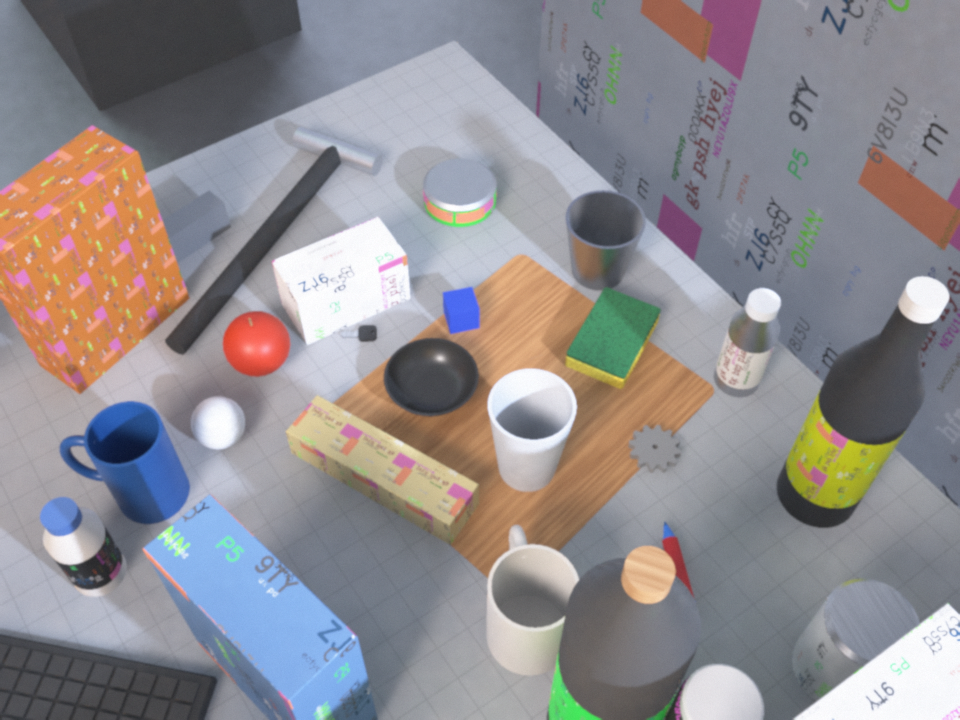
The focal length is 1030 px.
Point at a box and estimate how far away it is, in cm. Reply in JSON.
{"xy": [86, 258], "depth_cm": 96.8}
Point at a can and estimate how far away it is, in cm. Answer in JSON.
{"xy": [459, 192], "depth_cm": 117.9}
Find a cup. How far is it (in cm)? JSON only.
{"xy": [602, 228], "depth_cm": 114.7}
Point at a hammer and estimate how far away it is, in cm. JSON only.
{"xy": [272, 229], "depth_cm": 116.0}
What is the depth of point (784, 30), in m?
1.102
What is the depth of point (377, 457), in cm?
96.5
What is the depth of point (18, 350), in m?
1.089
